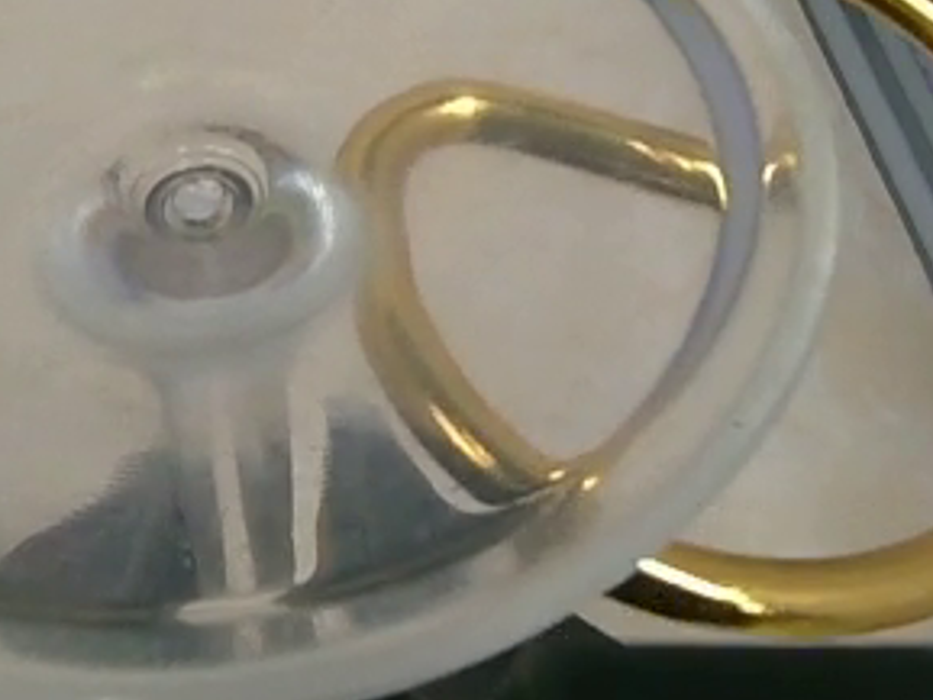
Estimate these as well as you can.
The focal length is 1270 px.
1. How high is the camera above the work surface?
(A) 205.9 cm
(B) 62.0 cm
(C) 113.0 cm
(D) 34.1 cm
D
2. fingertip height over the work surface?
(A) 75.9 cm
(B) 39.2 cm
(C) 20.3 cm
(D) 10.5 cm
C
